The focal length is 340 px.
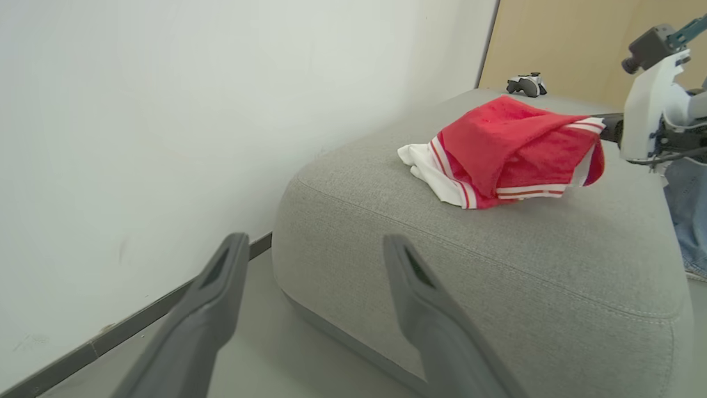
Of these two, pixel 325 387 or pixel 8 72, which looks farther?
pixel 325 387

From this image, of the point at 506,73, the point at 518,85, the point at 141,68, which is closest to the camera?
the point at 141,68

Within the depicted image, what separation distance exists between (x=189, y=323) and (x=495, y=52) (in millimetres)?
2257

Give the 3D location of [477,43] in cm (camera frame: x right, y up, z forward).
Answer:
(66.8, 83.8, 186.9)

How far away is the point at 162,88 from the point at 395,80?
0.860m

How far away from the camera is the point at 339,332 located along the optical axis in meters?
0.613

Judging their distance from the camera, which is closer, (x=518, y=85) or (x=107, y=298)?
(x=107, y=298)

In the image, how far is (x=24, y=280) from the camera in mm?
455

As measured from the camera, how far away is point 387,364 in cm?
57.6

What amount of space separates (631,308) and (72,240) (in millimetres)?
740

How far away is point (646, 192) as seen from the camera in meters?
0.548

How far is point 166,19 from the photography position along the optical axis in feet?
1.657

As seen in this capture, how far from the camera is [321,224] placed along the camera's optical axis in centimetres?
52.7

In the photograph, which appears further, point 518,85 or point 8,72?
point 518,85

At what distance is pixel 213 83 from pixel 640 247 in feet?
2.249

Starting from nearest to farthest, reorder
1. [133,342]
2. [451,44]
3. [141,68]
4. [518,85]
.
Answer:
1. [141,68]
2. [133,342]
3. [518,85]
4. [451,44]

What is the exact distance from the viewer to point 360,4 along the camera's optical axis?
0.904 m

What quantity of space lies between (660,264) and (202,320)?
507mm

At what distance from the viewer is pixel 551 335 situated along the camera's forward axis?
383 millimetres

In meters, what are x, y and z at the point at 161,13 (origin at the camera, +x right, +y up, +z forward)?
(-0.298, 0.290, 0.495)

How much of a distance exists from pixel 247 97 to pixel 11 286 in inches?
20.01

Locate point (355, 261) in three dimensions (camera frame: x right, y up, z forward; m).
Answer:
(0.003, -0.091, 0.502)

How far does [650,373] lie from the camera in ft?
1.173
